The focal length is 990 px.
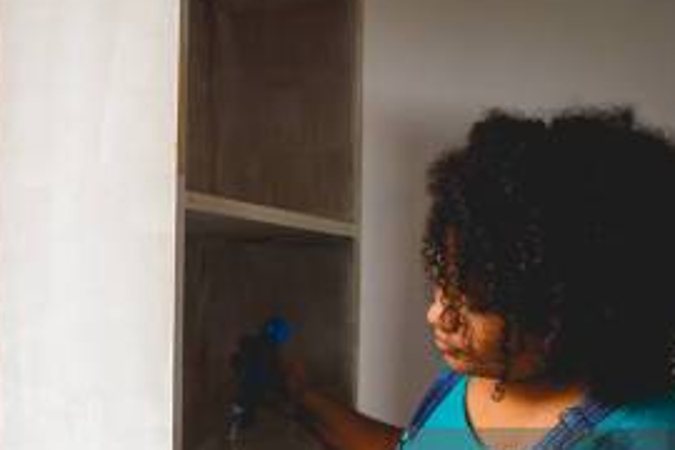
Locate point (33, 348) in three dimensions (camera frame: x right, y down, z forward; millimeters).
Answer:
(-359, 146, 1138)

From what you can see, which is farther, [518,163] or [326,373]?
[326,373]

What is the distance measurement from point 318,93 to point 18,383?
0.73 m

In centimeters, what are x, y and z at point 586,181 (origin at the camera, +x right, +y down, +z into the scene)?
(27, -4, 109)

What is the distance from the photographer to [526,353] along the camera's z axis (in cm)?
111

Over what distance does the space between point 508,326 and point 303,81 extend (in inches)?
27.8

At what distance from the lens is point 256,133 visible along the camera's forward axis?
168cm

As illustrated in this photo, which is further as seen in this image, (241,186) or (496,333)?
(241,186)

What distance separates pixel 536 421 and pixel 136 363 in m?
0.45

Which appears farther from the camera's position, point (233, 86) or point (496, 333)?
point (233, 86)

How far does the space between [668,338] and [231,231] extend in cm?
65

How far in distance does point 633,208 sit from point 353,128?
602mm

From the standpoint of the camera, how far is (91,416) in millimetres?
1099

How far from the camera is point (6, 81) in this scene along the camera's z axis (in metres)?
1.18

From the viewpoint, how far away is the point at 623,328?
3.52ft

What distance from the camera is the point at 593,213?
3.54 feet

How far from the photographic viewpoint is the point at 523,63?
1818 millimetres

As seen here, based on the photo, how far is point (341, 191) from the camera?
5.26 feet

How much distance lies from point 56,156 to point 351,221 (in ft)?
1.84

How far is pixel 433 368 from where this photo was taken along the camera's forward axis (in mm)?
1833

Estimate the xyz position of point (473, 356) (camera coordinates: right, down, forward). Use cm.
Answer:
(15, 15, 113)
